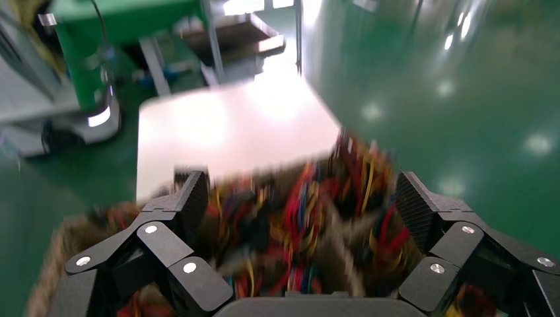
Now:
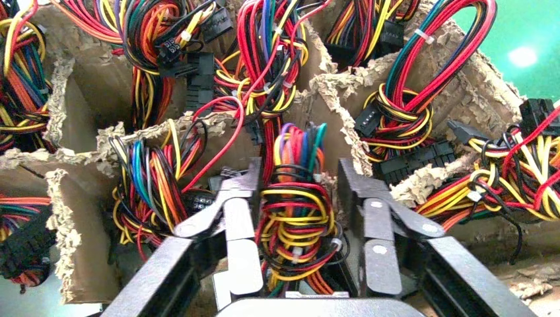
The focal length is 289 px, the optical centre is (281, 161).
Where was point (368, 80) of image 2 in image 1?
[361, 231]
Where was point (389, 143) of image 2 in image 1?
[379, 272]
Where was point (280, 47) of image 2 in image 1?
[308, 222]
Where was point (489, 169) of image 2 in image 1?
hidden
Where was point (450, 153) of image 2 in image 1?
hidden
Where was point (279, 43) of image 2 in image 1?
[307, 220]
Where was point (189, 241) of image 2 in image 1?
on the gripper
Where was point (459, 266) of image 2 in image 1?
on the gripper
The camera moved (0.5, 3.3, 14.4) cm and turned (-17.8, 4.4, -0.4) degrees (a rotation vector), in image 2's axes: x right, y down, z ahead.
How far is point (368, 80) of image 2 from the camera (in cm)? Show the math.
In image 1: (361, 231)
Lens distortion: small
Corrected for the turn = (361, 231) rotated by (17.8, -4.4, 0.4) degrees = (336, 140)
Disparity in y = 140 - 80 = 60 px
Pixels from centre = 140 - 161 = -21 px
Depth = (focal length × move down - pixels from centre × move ahead) / disparity = (289 × 3.3 - (-21) × 14.4) / 60 = (953.7 - (-302.4)) / 60 = 1256.1 / 60 = 20.9 cm
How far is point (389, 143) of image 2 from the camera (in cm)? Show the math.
In image 1: (379, 272)
Lens distortion: small
Corrected for the turn = (379, 272) rotated by (17.8, -4.4, 0.4) degrees = (349, 176)
Disparity in x = 349 - 389 = -40 px
Pixels from centre = 349 - 281 = 68 px
Depth = (focal length × move right - pixels from centre × move ahead) / disparity = (289 × 0.5 - 68 × 14.4) / (-40) = (144.5 - 979.2) / (-40) = -834.7 / (-40) = 20.9 cm
